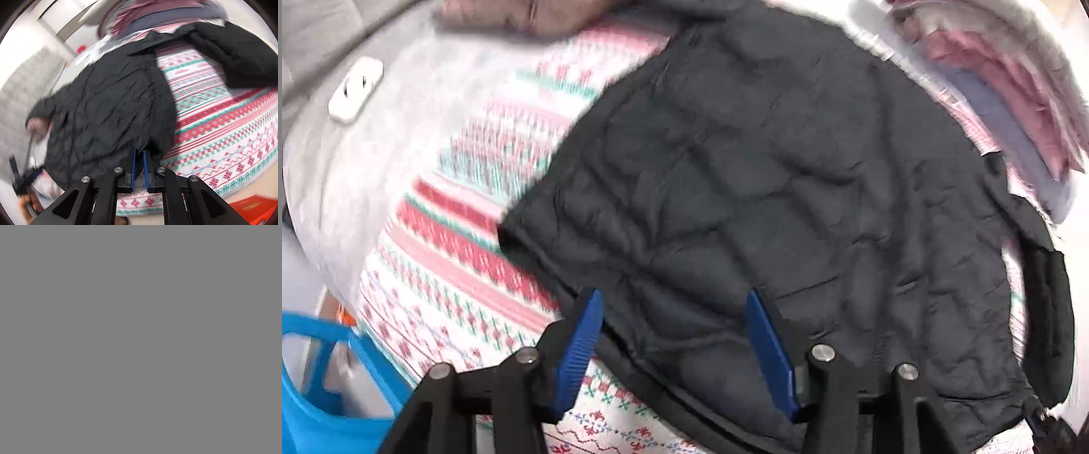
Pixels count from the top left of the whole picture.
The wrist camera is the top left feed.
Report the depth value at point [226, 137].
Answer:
12.3 cm
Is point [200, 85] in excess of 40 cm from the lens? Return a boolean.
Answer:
False
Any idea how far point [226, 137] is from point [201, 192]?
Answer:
11.8 cm
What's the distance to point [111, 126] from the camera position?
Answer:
22.5 cm
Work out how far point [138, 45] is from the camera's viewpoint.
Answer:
31.2 cm
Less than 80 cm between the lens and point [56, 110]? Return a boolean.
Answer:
True
